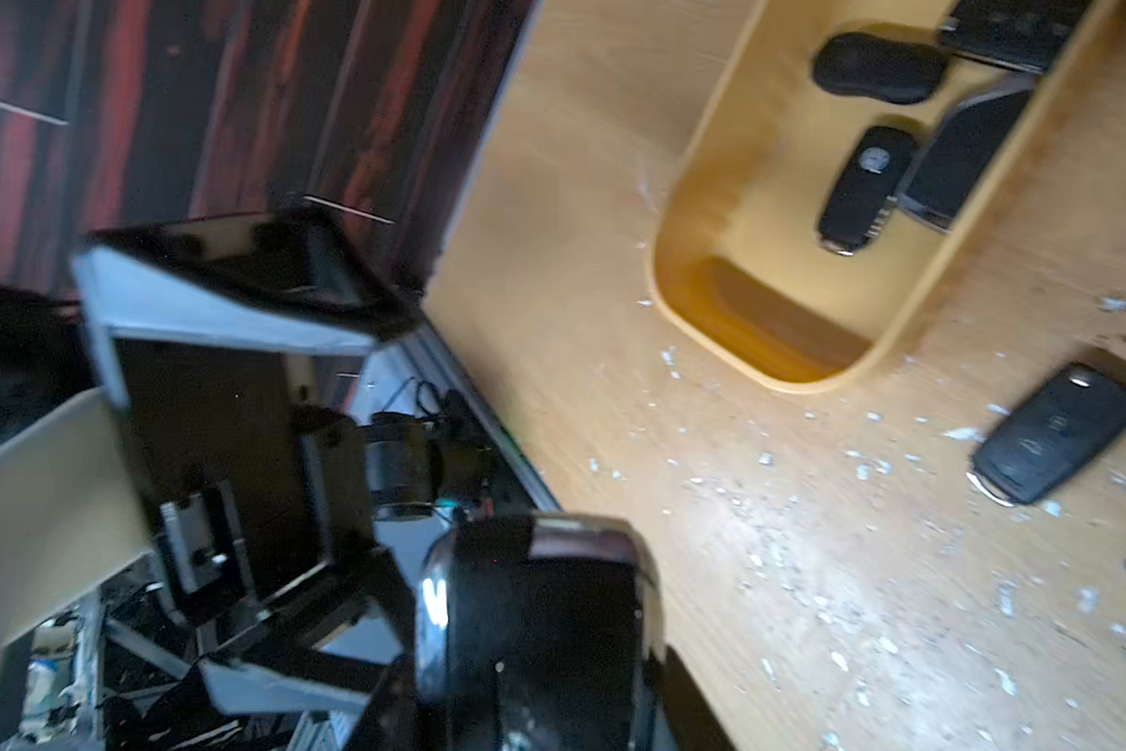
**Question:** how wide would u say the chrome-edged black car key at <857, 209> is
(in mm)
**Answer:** 32 mm.

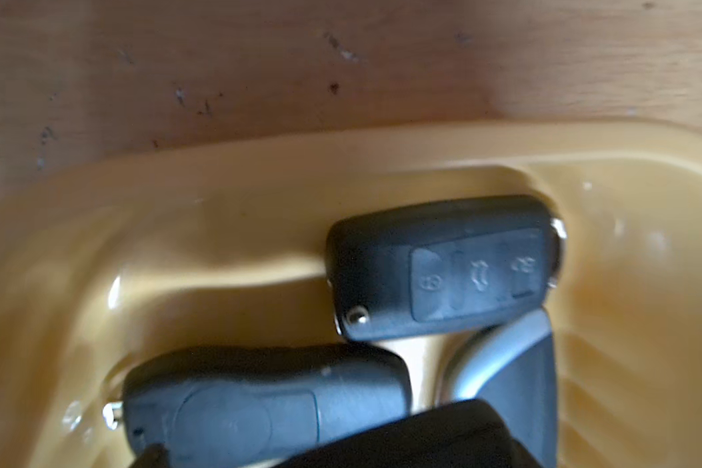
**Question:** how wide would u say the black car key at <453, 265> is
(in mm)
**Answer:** 34 mm.

